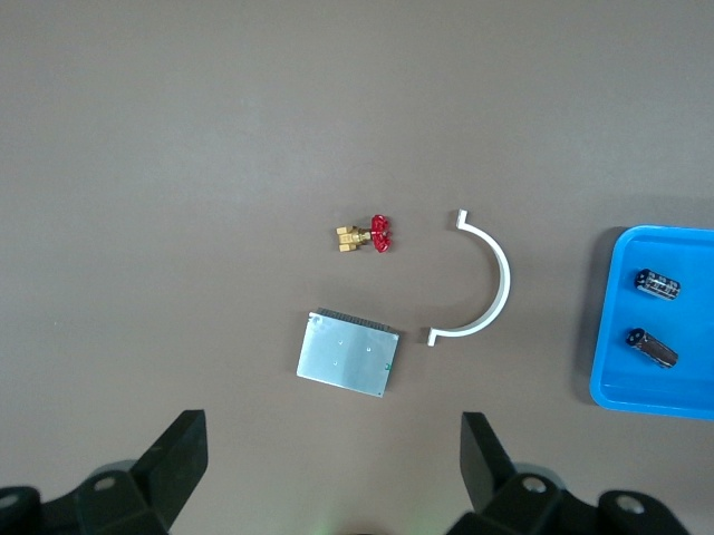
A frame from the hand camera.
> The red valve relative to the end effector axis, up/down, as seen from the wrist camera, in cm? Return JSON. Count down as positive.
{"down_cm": -9}
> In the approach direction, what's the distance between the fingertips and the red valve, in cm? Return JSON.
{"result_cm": 43}
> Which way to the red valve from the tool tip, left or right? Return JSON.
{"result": "right"}
